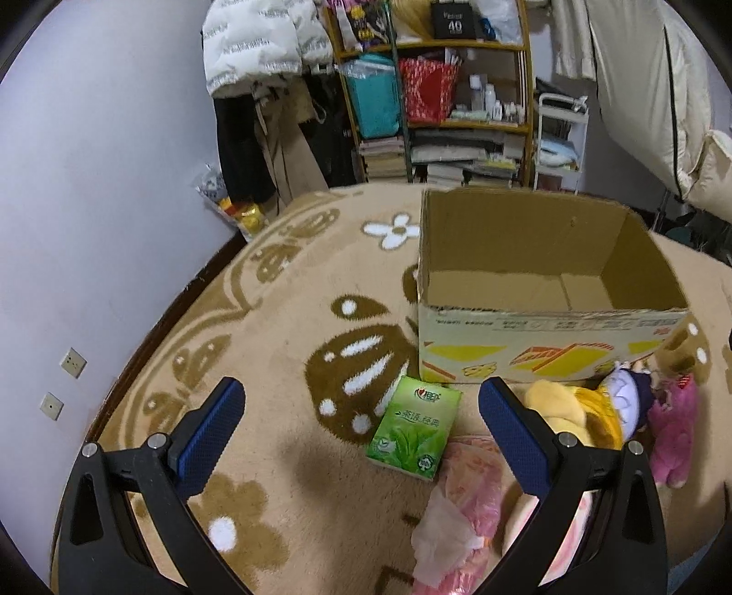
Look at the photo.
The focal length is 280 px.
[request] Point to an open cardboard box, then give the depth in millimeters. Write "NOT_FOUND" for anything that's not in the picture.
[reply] (540, 320), 147 mm
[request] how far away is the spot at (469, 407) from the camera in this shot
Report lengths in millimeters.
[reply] 221 mm
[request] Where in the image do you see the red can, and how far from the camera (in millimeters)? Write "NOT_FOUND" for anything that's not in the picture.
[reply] NOT_FOUND
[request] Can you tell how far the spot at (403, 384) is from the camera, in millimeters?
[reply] 217 mm
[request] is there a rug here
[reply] yes
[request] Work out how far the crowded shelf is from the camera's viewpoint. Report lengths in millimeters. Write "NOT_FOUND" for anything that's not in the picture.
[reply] 835 mm
